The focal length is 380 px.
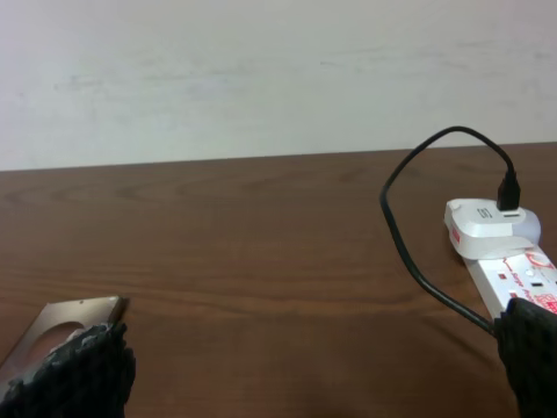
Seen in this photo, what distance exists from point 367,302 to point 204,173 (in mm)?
356

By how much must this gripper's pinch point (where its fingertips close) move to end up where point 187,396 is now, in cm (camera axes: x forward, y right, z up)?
(17.3, -6.9, -9.7)

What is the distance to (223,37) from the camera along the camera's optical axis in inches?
21.32

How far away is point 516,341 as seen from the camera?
0.276 ft

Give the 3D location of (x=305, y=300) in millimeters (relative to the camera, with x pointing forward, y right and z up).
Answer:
(335, 25, -81)

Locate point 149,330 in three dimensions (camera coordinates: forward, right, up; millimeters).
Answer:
(326, -110, -103)

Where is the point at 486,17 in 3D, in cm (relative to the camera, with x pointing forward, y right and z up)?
(48.8, 28.1, 25.8)

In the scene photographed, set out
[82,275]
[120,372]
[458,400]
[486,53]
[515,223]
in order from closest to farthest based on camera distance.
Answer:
[120,372] < [458,400] < [515,223] < [82,275] < [486,53]

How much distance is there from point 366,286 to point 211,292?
0.472 ft

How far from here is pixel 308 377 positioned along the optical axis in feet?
0.881

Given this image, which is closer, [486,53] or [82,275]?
[82,275]

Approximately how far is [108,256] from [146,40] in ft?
1.067

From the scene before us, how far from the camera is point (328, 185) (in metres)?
0.513

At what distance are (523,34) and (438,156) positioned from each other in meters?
0.196

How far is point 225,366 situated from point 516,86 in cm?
54.4

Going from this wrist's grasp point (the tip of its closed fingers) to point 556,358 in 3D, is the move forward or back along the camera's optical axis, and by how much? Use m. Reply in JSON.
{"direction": "back", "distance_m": 0.024}

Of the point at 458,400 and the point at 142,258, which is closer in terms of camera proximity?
the point at 458,400

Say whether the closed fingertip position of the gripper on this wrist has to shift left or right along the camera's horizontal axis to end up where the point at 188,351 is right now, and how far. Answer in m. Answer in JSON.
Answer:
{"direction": "left", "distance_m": 0.076}

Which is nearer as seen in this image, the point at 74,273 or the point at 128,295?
the point at 128,295

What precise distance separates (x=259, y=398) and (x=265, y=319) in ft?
0.233

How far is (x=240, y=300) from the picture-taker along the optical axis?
34.5 centimetres

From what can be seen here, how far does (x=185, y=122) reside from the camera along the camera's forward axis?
2.015ft

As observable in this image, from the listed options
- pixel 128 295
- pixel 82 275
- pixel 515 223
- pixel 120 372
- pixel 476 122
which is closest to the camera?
pixel 120 372

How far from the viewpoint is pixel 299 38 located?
1.737 feet

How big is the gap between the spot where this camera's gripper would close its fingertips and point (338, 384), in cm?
19.1

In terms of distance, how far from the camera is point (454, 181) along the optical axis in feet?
1.585

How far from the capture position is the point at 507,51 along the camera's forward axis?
505 millimetres
